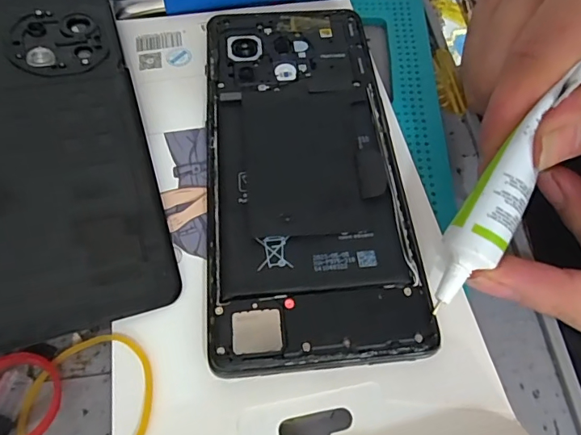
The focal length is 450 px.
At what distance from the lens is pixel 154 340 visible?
150 mm

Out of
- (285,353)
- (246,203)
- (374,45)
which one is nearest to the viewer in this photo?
(285,353)

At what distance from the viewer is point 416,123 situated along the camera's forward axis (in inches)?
7.72

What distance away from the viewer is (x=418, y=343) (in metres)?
0.144

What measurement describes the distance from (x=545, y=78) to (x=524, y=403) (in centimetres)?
10.5

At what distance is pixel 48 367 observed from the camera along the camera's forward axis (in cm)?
15.3

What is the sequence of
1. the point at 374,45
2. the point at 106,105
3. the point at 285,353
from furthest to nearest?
the point at 374,45
the point at 106,105
the point at 285,353

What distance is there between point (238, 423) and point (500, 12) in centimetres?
16.8

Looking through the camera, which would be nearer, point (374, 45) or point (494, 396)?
point (494, 396)

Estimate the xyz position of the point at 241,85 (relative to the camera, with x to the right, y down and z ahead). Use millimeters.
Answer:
(-21, -56, 192)

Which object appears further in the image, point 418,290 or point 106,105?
point 106,105

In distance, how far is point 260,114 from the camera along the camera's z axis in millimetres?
184

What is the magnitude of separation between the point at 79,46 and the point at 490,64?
0.171 metres

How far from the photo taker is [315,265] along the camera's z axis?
155 millimetres

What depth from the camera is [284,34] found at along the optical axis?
0.208m

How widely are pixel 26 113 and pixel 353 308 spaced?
0.148 m

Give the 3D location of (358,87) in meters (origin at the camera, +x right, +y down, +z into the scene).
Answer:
(0.029, -0.056, 0.193)

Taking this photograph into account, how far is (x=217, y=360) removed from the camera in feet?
0.465

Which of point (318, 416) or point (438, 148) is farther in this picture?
point (438, 148)

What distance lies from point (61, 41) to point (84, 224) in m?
0.091

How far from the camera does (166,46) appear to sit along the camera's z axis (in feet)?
0.706

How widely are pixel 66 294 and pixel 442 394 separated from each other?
126mm

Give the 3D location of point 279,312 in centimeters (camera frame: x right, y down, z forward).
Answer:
(-0.3, 3.1, 14.8)
